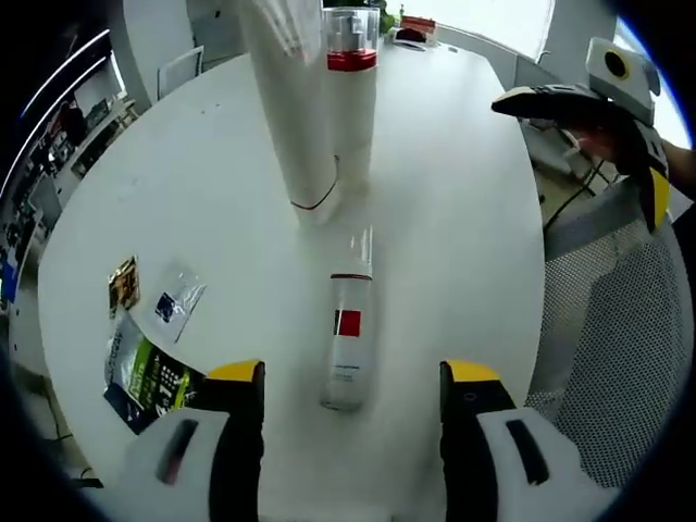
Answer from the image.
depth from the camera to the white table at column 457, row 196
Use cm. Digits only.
21.9
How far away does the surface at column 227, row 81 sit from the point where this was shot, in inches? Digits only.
17.2
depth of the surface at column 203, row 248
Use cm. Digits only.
18.7
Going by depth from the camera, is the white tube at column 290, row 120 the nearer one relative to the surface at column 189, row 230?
yes
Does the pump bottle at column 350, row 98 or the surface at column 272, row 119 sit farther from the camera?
pump bottle at column 350, row 98
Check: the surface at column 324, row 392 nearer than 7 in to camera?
yes
